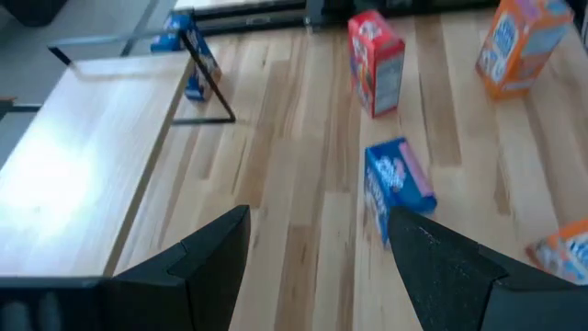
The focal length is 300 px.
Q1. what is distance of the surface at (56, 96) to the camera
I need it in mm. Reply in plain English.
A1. The surface at (56, 96) is at a depth of 389mm.

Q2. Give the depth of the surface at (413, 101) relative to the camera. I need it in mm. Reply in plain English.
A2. The surface at (413, 101) sits 448mm from the camera.

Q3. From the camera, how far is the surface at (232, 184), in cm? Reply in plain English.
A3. Along the camera's viewing axis, the surface at (232, 184) is 44.4cm out.

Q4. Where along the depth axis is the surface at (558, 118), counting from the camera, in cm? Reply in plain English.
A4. From where the picture was taken, the surface at (558, 118) is about 38.8cm away.

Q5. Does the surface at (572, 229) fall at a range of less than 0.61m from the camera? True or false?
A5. True

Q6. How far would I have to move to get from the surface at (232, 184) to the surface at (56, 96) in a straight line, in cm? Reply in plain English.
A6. The distance of the surface at (232, 184) from the surface at (56, 96) is about 25.8cm.

